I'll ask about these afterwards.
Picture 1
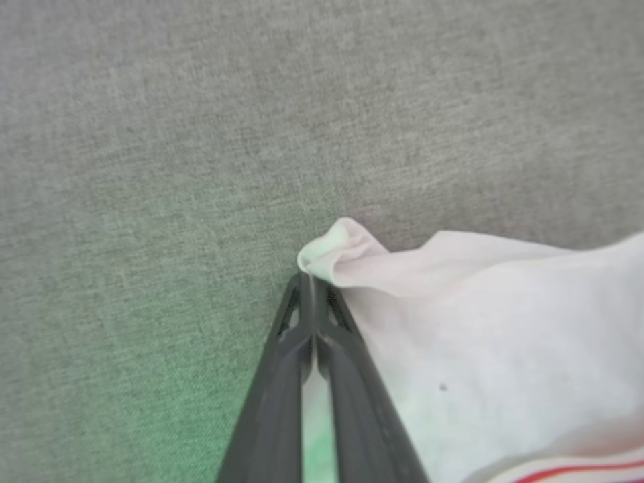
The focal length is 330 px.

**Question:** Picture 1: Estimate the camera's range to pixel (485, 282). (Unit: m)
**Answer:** 0.094m

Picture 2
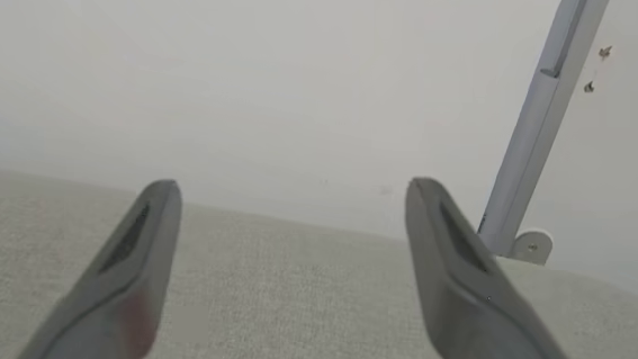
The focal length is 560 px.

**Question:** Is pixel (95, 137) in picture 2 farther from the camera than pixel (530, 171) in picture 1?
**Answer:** Yes

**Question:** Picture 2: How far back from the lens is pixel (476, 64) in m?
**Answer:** 0.538m

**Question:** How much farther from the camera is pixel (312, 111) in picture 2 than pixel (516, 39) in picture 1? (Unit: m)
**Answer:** 0.457m

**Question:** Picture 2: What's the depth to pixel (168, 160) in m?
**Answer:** 0.568m

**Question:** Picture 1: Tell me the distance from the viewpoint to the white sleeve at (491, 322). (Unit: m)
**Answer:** 0.096m

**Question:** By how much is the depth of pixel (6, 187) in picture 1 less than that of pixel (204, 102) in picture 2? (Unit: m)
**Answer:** 0.449m

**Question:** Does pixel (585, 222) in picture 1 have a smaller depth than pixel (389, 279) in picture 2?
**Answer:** Yes

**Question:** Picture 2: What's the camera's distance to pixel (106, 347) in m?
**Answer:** 0.075m

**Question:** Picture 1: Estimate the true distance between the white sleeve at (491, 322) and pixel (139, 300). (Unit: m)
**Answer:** 0.102m

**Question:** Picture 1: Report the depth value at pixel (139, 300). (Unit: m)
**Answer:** 0.094m

